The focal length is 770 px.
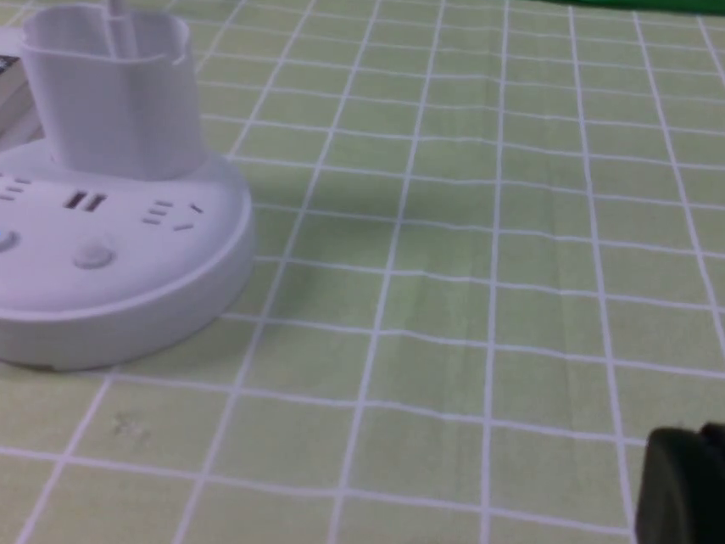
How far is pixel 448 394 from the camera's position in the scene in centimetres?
29.9

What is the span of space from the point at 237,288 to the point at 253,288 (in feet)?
0.038

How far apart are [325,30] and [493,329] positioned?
1.023 ft

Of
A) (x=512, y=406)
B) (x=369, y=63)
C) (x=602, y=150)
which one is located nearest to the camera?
(x=512, y=406)

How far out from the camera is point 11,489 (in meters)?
0.267

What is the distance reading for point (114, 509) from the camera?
26.1cm

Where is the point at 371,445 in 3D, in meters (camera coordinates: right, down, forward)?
(0.003, 0.064, 0.281)

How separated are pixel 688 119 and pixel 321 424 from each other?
1.042 ft

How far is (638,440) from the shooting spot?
0.281 meters

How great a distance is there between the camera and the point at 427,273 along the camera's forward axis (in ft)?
1.161

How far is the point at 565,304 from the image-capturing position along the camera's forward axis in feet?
1.112

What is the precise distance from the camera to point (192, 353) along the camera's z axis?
0.315m

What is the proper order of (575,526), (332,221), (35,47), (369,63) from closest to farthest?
1. (575,526)
2. (35,47)
3. (332,221)
4. (369,63)

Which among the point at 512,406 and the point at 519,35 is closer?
the point at 512,406

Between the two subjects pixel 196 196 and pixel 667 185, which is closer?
pixel 196 196

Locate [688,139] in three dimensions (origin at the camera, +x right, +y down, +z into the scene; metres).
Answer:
(0.193, -0.079, 0.447)

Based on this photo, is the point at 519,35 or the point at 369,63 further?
the point at 519,35

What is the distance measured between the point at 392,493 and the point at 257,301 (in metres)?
0.112

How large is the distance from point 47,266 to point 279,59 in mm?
260

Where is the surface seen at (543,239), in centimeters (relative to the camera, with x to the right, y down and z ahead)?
(8.9, -1.6, 37.4)

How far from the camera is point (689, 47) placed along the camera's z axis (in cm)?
54.3

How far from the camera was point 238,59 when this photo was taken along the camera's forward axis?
515 millimetres
